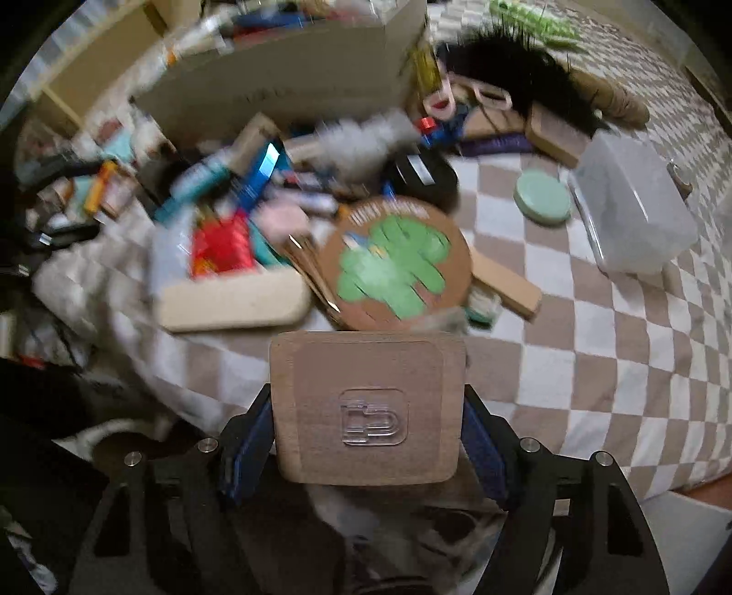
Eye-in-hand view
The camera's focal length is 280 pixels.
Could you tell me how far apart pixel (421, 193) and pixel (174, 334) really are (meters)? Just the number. 0.209
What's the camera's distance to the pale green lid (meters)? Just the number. 0.170
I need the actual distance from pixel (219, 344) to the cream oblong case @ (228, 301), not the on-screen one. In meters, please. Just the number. 0.033
